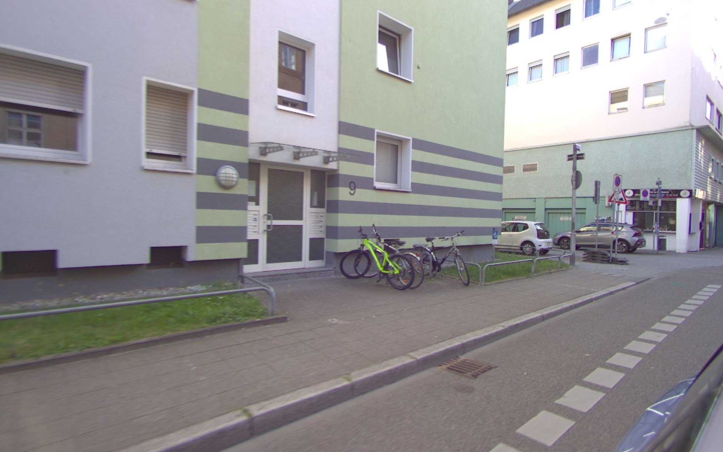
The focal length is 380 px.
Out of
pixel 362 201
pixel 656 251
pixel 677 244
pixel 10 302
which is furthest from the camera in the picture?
pixel 677 244

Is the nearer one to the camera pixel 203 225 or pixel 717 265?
pixel 203 225

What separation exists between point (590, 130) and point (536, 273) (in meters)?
17.7

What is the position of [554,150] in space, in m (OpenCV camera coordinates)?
(12.63, -4.80, 24.76)

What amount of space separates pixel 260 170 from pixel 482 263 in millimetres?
6318

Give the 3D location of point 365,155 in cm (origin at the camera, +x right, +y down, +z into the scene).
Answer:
(8, -157, 868)

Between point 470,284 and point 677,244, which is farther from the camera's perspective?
point 677,244

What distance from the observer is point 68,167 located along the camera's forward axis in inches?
203

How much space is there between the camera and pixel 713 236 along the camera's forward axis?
978 inches

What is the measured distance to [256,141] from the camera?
23.0 feet

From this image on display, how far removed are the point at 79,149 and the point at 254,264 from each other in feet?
11.1

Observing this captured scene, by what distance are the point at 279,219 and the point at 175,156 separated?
7.52 feet

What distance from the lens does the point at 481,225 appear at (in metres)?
12.0

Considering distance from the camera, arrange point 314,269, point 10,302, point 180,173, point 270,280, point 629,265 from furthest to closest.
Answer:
point 629,265 > point 314,269 > point 270,280 > point 180,173 > point 10,302

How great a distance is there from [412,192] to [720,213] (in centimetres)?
3266

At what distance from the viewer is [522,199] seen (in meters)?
26.4

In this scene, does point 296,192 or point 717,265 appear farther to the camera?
point 717,265

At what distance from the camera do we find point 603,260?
14.0 meters

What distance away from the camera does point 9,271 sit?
5.02 meters

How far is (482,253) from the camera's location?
1249cm

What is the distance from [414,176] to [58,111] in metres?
7.33

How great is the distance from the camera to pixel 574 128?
78.2 feet

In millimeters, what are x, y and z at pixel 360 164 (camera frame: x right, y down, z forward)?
(-20, -1364, 8628)
